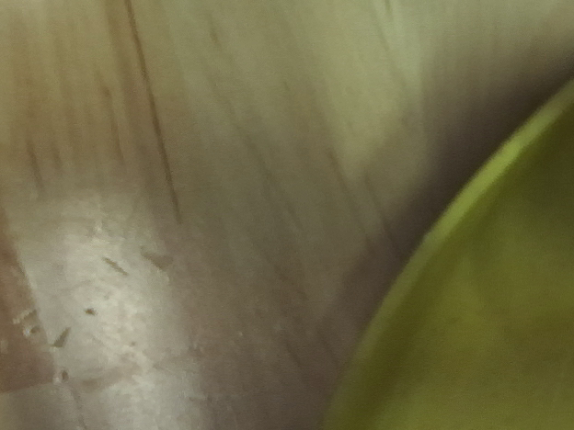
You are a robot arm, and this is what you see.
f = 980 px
What distance is there between the point at 301,12 and the plate seen at 572,321?
[A] 0.21 metres
[B] 0.36 metres
[C] 0.07 metres
[D] 0.12 metres

C

Depth reading at the plate seen at 572,321?
[A] 0.10 metres
[B] 0.16 metres
[C] 0.04 metres
[D] 0.07 metres

B

The point at 218,119 and the point at 187,335: distance?
[A] 0.06 metres
[B] 0.04 metres

B

